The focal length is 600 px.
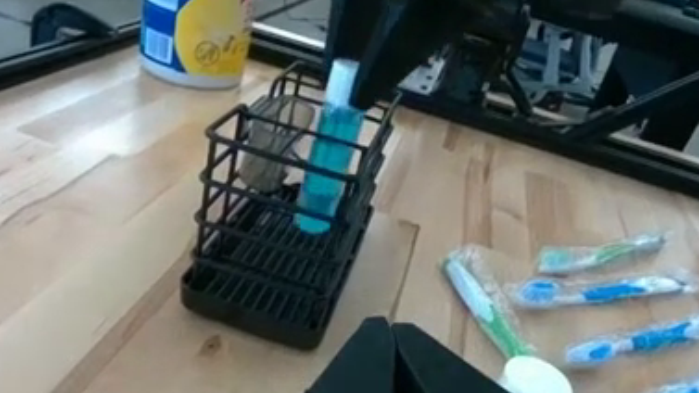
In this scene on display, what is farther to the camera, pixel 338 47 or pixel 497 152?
pixel 497 152

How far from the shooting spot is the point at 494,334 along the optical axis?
362mm

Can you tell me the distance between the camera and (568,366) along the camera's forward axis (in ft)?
1.17

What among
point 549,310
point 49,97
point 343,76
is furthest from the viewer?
point 49,97

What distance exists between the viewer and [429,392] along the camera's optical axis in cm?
7.7

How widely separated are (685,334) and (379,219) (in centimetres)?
23.3

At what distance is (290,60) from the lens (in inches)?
30.55

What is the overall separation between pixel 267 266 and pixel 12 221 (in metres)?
0.16

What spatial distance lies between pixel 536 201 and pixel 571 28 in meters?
0.53

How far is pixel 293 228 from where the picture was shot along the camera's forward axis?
383 mm

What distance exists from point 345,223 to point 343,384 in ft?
0.86

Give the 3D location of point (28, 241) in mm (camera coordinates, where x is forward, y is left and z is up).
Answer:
(349, 190, -27)

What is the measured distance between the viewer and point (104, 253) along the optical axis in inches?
14.02

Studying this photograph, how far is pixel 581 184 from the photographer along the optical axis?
0.65 meters

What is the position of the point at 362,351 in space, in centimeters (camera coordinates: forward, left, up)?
(9.1, -0.2, -2.4)

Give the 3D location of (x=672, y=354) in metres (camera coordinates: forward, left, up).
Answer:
(0.398, -0.216, -0.106)

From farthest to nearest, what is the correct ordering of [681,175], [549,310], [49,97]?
[681,175], [49,97], [549,310]

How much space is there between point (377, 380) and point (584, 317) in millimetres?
375

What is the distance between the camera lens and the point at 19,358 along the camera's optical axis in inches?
10.72

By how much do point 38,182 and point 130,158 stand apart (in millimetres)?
76

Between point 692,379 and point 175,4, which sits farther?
point 175,4

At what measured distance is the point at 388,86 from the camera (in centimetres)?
30.1

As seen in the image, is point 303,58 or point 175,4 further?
point 303,58
